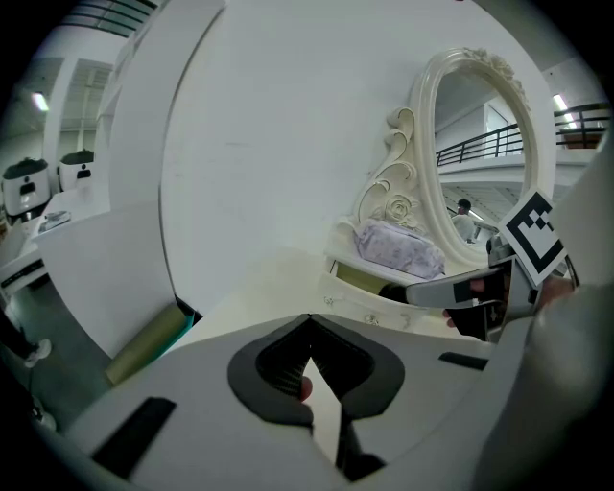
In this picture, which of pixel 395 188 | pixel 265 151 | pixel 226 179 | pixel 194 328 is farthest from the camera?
pixel 226 179

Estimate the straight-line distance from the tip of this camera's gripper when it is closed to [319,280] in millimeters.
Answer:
86

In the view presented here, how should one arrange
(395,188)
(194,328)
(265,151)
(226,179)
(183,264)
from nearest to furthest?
(194,328) → (395,188) → (265,151) → (226,179) → (183,264)

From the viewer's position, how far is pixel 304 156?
1.075 feet

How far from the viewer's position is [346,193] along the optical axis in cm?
33.6

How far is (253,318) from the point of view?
0.596 ft

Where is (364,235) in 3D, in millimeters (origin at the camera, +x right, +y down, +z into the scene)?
(89, -15, 223)

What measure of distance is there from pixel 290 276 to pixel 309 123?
0.367 metres

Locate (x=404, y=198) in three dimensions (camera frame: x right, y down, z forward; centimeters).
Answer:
(20.5, -9.9, 27.2)

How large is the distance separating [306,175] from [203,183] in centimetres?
36.7

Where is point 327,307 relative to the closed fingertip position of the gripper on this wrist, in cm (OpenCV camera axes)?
(1.9, 3.6, 8.6)

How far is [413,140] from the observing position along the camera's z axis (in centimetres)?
22.6

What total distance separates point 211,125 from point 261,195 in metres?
0.317

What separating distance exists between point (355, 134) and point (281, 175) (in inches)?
8.21

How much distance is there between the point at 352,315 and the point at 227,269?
500 millimetres

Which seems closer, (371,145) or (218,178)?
(371,145)

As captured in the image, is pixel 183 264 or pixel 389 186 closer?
pixel 389 186

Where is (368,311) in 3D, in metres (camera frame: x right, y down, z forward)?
(0.080, 0.089, 0.175)

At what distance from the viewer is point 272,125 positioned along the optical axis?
12.32 inches

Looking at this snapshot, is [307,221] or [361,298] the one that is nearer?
[361,298]

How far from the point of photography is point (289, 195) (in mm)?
369

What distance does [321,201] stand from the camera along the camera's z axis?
35.7 cm

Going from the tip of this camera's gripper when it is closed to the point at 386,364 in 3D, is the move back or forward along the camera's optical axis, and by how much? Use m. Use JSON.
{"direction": "back", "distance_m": 0.067}

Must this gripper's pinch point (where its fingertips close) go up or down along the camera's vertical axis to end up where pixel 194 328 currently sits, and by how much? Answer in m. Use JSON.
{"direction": "down", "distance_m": 0.051}

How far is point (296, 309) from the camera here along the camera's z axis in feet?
0.711

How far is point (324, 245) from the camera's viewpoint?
39.2 centimetres

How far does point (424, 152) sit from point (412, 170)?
0.159 feet
